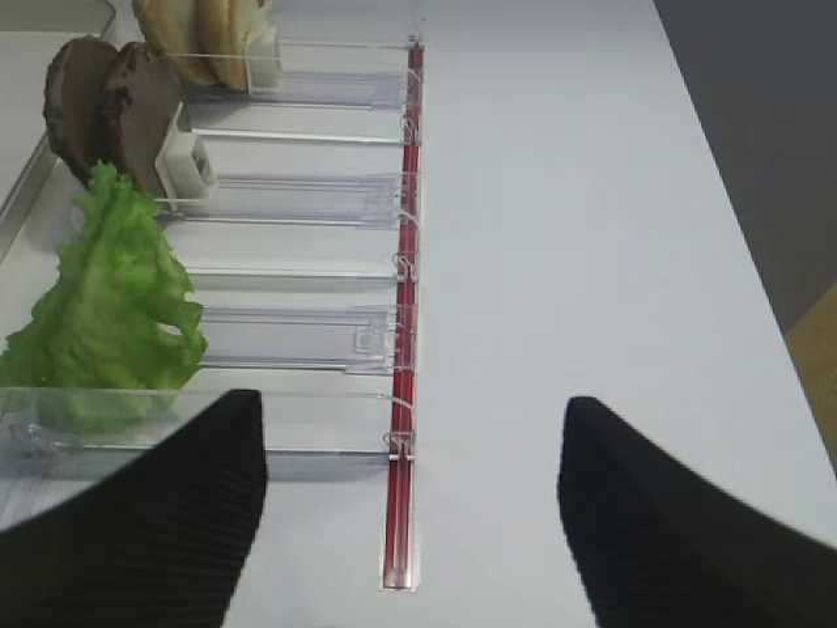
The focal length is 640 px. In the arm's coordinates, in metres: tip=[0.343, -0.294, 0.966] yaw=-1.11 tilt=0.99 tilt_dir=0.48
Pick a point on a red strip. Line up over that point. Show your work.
Red strip: at (399, 393)
Spot straight below the gripper: (430, 598)
Error right in the picture ≈ -0.015 m
Error up in the picture ≈ 0.092 m
Picture right, in the arm's axes = (cos(yaw), sin(yaw)) = (cos(-1.11), sin(-1.11)) = (0.445, -0.896)
Picture up, in the arm's axes = (-sin(yaw), cos(yaw)) = (0.896, 0.445)
Move = error right * picture right + error up * picture up = -0.015 * (0.445, -0.896) + 0.092 * (0.896, 0.445) = (0.076, 0.054) m
Goal = tip + move = (0.343, -0.294) + (0.076, 0.054) = (0.419, -0.240) m
Distance to move = sqrt(0.076^2 + 0.054^2) = 0.093 m
Lined up before the move (within 0.02 m)? 0.093 >= 0.02, so no
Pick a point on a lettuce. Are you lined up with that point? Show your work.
Lettuce: at (111, 309)
Spot straight below the gripper: (430, 598)
Error right in the picture ≈ -0.130 m
Error up in the picture ≈ 0.098 m
Picture right, in the arm's axes = (cos(yaw), sin(yaw)) = (cos(-1.11), sin(-1.11)) = (0.445, -0.896)
Picture up, in the arm's axes = (-sin(yaw), cos(yaw)) = (0.896, 0.445)
Move = error right * picture right + error up * picture up = -0.130 * (0.445, -0.896) + 0.098 * (0.896, 0.445) = (0.030, 0.160) m
Goal = tip + move = (0.343, -0.294) + (0.030, 0.160) = (0.373, -0.134) m
Distance to move = sqrt(0.030^2 + 0.160^2) = 0.163 m
Lined up (within 0.02 m)? 0.163 >= 0.02, so no
